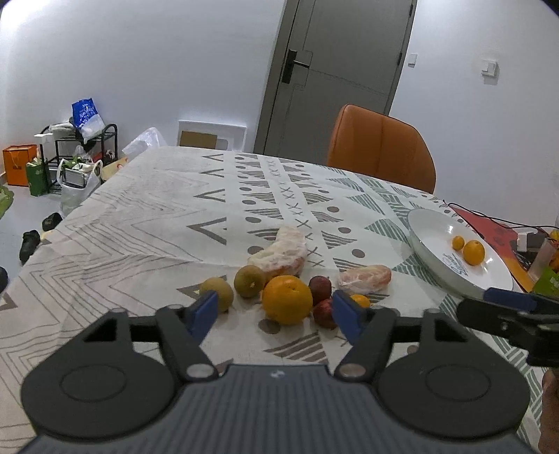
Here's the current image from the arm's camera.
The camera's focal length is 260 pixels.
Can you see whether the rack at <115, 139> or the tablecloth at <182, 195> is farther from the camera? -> the rack
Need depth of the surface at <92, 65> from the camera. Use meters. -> approximately 1.144m
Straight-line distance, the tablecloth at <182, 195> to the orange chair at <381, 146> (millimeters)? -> approximately 748mm
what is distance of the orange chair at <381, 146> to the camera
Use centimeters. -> approximately 82.8cm
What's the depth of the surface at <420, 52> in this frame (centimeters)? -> approximately 118.3cm
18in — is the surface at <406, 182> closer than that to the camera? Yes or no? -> no
